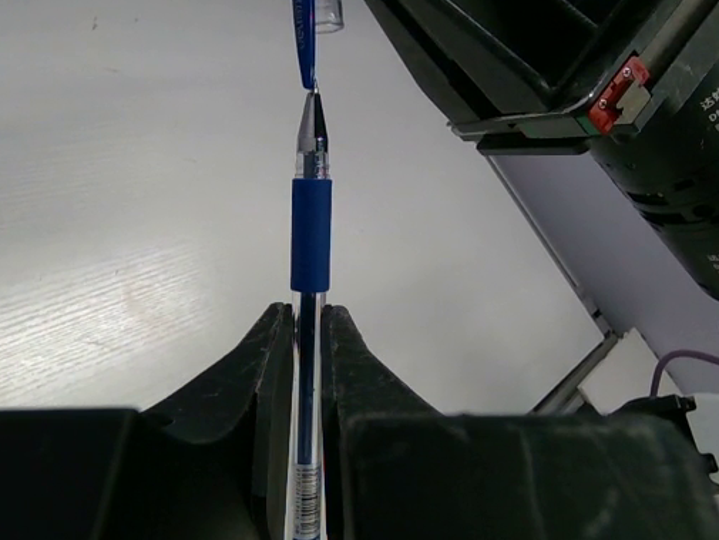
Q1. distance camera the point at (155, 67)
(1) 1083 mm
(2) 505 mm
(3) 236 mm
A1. 2

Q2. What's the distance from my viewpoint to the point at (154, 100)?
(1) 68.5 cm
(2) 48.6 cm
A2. 2

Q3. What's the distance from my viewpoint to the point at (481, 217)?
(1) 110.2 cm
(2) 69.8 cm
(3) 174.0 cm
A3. 2

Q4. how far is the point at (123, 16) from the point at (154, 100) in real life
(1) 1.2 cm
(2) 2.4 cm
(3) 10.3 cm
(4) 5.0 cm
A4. 3

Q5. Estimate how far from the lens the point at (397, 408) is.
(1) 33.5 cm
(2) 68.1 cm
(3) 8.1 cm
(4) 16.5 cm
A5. 3

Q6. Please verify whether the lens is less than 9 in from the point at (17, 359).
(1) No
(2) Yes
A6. 1

